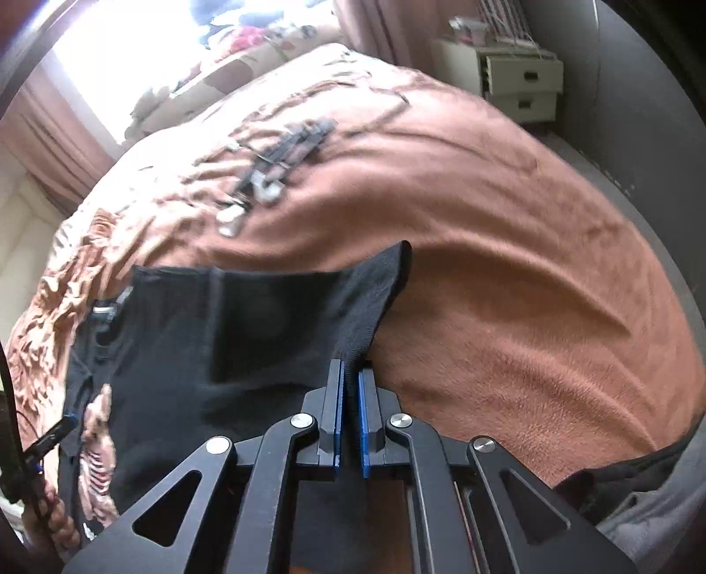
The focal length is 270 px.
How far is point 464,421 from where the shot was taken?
12.2 cm

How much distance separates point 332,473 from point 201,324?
159 millimetres

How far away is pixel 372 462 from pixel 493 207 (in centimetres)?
18.0

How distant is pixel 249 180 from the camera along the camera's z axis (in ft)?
0.787

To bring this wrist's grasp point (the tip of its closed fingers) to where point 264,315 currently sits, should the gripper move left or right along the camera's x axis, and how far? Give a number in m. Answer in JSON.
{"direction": "left", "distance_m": 0.059}

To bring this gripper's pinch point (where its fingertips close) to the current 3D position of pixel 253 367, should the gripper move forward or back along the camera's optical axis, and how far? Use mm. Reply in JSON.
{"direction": "forward", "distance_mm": 42}

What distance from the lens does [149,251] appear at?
254mm

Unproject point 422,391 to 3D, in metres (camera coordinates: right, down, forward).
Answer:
(0.036, 0.048, 0.133)

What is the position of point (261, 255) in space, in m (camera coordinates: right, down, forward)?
(-0.062, -0.029, 0.188)

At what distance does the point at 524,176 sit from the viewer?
0.627 ft

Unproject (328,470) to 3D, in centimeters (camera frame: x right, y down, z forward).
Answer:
(-0.6, 4.6, 6.5)

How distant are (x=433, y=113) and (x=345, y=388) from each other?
0.304 m

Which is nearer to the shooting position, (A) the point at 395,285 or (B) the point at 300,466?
(B) the point at 300,466

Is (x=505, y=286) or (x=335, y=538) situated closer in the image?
(x=335, y=538)

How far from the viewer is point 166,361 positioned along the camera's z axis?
18.5 centimetres

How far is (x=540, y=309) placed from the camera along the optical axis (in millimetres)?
142

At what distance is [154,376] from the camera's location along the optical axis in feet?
0.596

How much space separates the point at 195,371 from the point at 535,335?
21.6cm

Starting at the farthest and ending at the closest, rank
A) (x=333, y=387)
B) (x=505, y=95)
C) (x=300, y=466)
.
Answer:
1. (x=505, y=95)
2. (x=333, y=387)
3. (x=300, y=466)

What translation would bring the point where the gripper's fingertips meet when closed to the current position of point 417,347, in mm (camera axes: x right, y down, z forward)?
(35, -9, 19)

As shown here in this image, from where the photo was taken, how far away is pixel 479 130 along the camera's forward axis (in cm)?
22.6

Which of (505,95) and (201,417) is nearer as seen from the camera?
(201,417)

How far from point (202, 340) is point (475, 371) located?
6.89 inches

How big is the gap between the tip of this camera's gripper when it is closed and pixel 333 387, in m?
0.036

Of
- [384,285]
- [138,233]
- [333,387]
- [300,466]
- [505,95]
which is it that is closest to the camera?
[300,466]

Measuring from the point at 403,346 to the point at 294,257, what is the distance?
9.1cm

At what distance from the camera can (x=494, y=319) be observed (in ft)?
0.484
